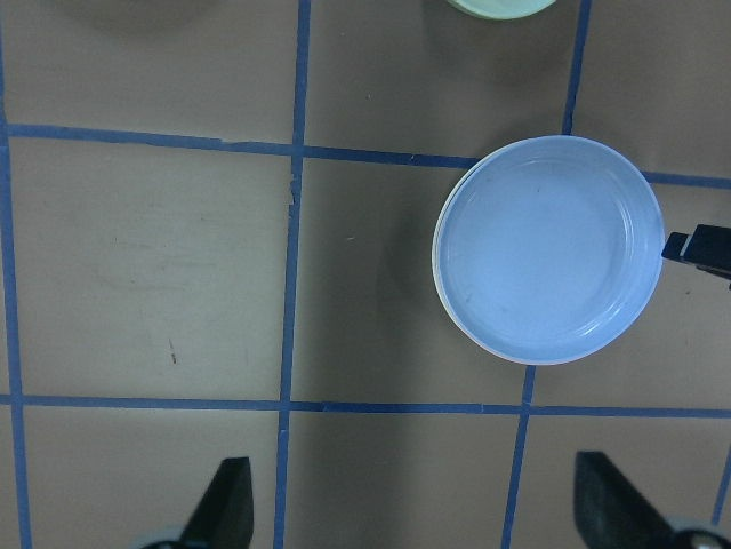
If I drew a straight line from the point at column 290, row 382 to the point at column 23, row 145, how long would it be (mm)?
310 mm
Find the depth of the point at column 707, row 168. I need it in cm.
50.7 cm
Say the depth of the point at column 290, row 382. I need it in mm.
511 mm
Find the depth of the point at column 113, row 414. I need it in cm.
49.8 cm
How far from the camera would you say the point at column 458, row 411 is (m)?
0.535 m
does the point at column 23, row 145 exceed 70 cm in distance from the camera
no
